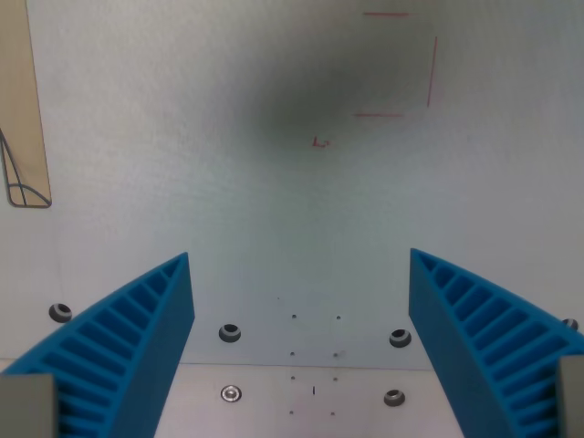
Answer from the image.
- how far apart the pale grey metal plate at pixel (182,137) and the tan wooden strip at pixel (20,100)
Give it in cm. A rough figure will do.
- I'd say 9 centimeters.
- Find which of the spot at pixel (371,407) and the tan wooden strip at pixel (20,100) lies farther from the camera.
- The spot at pixel (371,407) is the more distant one.
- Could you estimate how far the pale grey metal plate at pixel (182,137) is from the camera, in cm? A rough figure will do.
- Around 33 centimeters.
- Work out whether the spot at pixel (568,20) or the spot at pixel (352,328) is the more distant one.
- The spot at pixel (352,328) is deeper.
